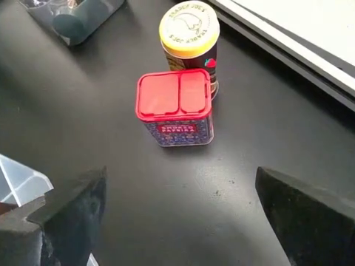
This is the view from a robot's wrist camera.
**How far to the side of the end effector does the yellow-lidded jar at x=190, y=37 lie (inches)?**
right: 0.5 in

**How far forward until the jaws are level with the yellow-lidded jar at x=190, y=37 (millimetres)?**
112 mm

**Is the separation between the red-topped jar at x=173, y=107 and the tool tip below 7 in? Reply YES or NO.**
YES

